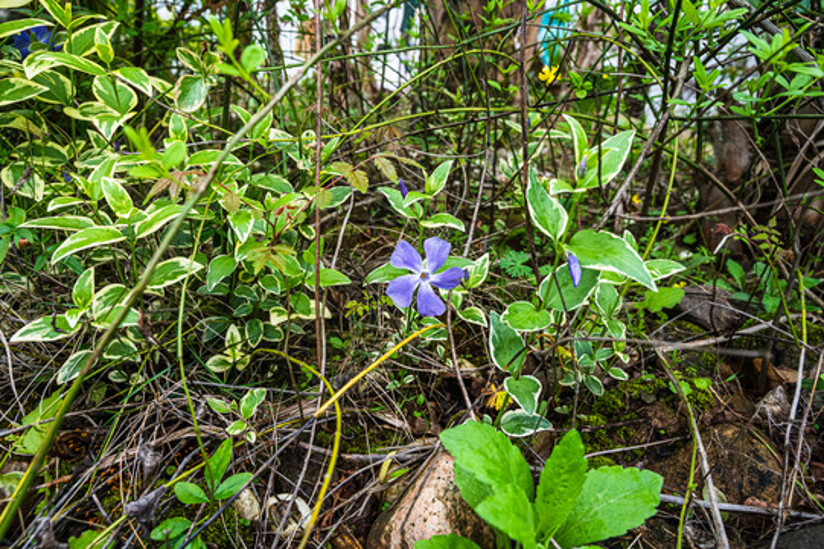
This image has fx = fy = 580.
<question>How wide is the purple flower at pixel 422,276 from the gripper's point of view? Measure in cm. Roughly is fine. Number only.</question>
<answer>4</answer>
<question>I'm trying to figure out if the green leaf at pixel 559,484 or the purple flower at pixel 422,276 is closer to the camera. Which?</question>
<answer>green leaf</answer>
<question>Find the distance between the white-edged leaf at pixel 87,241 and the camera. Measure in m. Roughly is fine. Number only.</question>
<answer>0.35</answer>
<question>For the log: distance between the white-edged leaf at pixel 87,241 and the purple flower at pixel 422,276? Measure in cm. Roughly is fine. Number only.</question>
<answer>21</answer>
